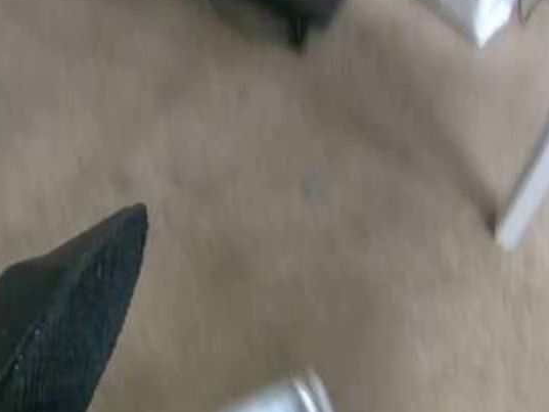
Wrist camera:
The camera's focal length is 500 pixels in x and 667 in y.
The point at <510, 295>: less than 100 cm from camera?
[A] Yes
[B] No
[A] Yes
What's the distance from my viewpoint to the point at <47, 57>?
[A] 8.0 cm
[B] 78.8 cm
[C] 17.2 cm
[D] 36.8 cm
[B] 78.8 cm
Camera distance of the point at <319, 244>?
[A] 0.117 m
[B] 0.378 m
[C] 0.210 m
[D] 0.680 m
[D] 0.680 m
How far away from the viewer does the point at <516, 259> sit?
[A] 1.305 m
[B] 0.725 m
[B] 0.725 m
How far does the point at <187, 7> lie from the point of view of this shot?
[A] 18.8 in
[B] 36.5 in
[B] 36.5 in
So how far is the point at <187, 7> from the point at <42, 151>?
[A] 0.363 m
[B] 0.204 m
[A] 0.363 m
